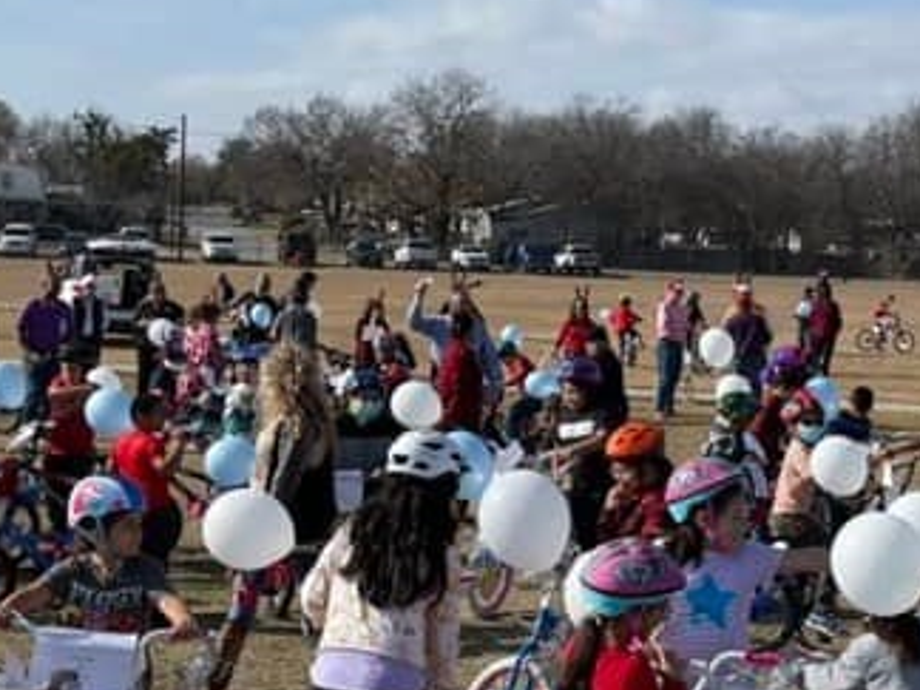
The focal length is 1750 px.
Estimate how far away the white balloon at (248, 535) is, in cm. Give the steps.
Endpoints: (199, 530), (295, 530)
Actual span ≈ 35.8 cm
Span in the image = 295 - 199 = 96 px
Depth = focal length * actual span / span in the image = 1750 * 35.8 / 96 = 652.6 cm
